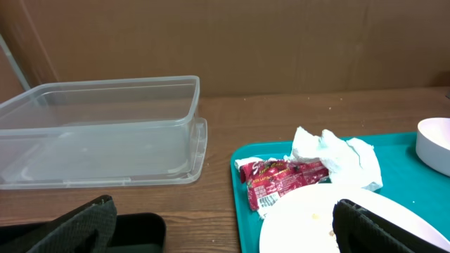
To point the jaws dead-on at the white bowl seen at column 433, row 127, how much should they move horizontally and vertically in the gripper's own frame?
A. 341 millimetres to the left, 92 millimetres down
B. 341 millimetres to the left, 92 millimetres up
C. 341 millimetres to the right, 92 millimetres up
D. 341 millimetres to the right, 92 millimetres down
D. 341 millimetres to the right, 92 millimetres down
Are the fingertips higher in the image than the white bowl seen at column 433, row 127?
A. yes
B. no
B. no
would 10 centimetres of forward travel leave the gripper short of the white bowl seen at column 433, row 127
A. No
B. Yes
B. Yes
